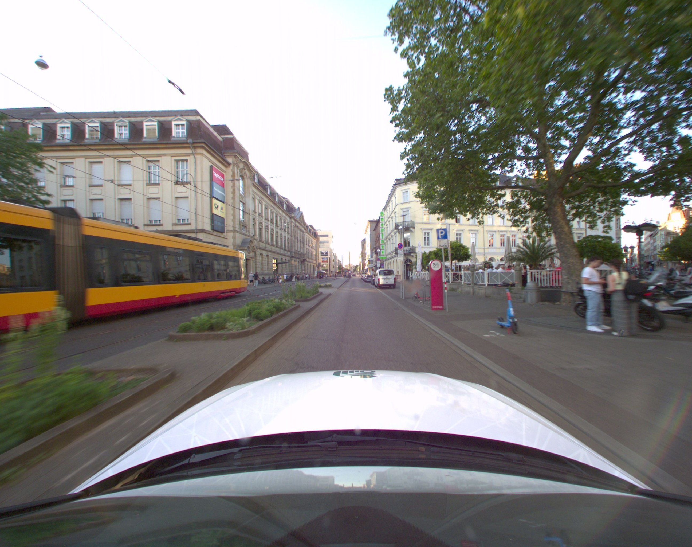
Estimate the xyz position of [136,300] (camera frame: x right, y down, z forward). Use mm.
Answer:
(-7809, 1006, 9420)

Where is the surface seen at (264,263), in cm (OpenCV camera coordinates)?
(-1622, -151, 4868)

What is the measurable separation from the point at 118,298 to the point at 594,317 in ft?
46.0

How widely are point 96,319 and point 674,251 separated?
3588 inches

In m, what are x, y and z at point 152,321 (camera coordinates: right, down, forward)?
(-6.34, 1.57, 8.28)

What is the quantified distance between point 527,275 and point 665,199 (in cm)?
742

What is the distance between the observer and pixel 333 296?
17618mm

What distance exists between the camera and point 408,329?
6.98m

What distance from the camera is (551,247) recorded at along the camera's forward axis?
46.8 meters

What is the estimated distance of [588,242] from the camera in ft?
59.7

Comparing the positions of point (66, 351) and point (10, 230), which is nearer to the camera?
point (66, 351)

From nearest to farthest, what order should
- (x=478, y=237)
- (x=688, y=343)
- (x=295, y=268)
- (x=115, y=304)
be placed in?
(x=688, y=343) → (x=115, y=304) → (x=478, y=237) → (x=295, y=268)

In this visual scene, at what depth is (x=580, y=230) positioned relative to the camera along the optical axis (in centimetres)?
4889

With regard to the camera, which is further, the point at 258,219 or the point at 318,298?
the point at 258,219

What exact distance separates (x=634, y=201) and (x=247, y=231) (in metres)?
40.9

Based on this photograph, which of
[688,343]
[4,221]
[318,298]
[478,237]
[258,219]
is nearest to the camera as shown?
[688,343]

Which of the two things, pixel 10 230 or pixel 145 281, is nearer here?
pixel 10 230

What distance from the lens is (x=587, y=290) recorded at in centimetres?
623

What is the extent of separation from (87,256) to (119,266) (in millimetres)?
1023

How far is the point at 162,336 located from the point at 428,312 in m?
8.25

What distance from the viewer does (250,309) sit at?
26.2ft

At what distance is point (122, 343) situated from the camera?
5599 millimetres

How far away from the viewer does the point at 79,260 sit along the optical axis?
7.59 meters
